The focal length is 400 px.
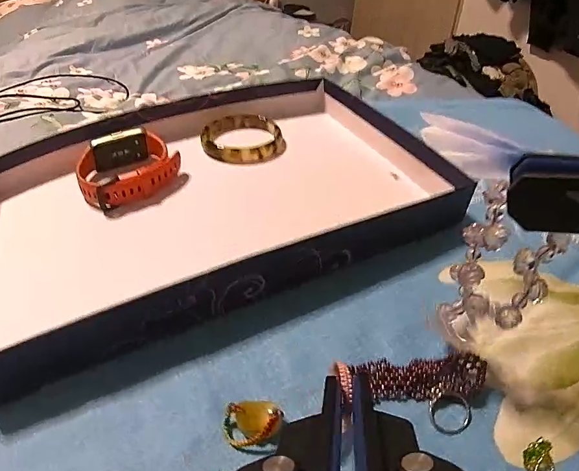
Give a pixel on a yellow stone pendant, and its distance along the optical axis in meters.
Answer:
[255, 421], 0.135 meters

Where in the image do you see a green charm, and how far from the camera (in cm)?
[539,455], 12.4 cm

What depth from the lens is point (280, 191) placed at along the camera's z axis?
0.849ft

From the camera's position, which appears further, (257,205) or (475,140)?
(475,140)

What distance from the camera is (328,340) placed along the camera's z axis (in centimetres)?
17.4

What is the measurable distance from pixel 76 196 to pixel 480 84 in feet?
5.282

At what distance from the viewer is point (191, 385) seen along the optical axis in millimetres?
154

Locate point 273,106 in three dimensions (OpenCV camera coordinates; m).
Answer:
(-0.016, -0.112, 0.335)

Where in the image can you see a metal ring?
(449, 416)

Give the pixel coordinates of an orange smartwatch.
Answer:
[127,167]

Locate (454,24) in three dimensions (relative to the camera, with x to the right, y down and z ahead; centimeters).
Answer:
(80.1, -112.5, 174.3)

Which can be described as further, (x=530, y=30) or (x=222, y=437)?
(x=530, y=30)

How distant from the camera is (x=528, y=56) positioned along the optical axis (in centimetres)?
141.0

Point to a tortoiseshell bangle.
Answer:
(244, 139)

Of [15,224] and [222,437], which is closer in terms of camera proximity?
[222,437]

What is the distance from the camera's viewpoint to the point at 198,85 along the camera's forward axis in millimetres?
735

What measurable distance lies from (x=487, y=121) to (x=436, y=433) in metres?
0.378

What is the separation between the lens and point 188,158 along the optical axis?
28.4 centimetres

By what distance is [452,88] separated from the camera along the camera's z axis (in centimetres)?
71.2

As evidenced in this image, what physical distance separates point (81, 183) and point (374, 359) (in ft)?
0.676

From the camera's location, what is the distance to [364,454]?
3.08 inches

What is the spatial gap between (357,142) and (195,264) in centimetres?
17.8

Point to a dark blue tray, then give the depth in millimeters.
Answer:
[212, 285], 167 millimeters
